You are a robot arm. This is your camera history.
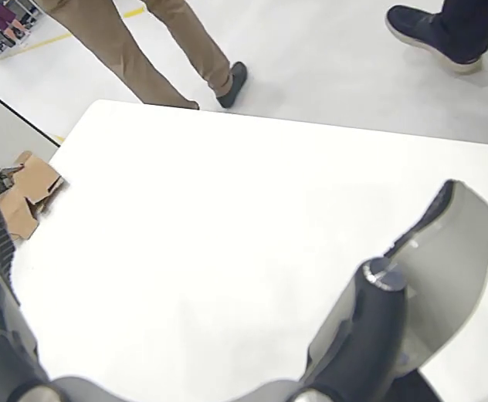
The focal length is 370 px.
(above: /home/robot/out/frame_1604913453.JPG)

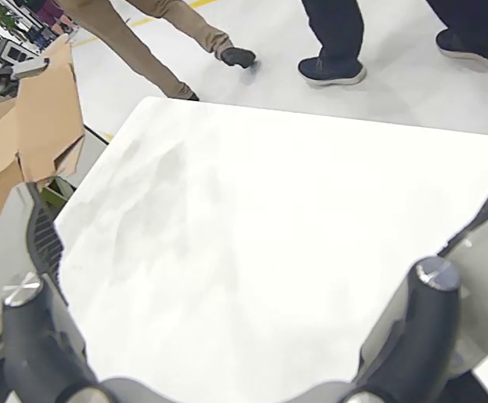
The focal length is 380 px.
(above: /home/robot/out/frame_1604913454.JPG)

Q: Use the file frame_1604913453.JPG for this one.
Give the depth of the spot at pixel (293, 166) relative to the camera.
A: 39.9 cm
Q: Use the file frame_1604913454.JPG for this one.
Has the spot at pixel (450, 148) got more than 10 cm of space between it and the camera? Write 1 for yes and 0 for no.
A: 1
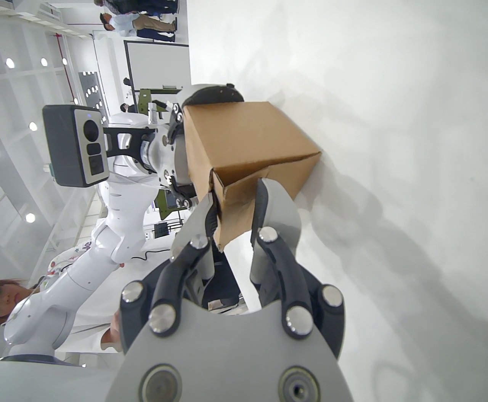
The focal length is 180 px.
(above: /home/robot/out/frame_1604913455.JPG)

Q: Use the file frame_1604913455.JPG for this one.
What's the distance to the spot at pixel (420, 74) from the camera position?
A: 7.0 cm
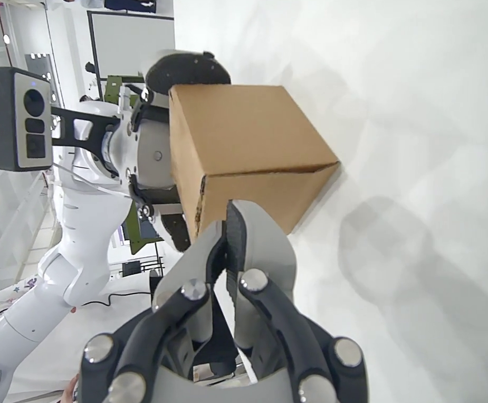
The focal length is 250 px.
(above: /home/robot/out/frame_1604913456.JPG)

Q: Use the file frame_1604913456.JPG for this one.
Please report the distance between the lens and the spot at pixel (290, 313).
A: 7.2 cm
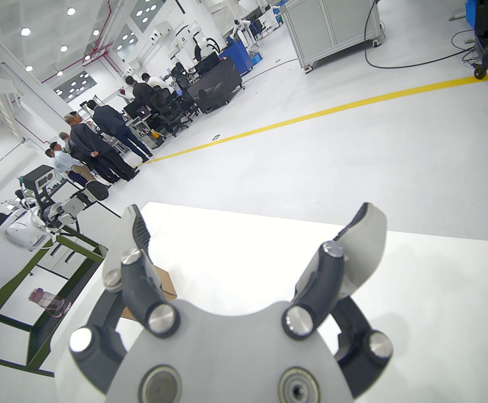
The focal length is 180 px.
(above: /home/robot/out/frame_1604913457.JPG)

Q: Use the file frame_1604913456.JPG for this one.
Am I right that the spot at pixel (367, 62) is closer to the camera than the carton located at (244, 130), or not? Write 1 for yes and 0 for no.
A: 1
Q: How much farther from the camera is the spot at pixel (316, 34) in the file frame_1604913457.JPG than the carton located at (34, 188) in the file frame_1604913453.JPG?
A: 140.7 cm
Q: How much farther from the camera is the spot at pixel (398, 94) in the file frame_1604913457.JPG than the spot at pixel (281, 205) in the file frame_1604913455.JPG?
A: 122.0 cm
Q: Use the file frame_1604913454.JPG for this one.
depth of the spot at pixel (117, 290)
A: 52.9 cm
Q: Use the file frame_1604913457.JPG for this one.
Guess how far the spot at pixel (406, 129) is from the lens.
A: 107.2 cm
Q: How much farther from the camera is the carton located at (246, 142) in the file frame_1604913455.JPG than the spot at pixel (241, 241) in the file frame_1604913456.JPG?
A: 2.8 cm
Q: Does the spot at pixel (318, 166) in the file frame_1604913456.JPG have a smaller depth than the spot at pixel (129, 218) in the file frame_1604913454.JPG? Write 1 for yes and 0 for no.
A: 1
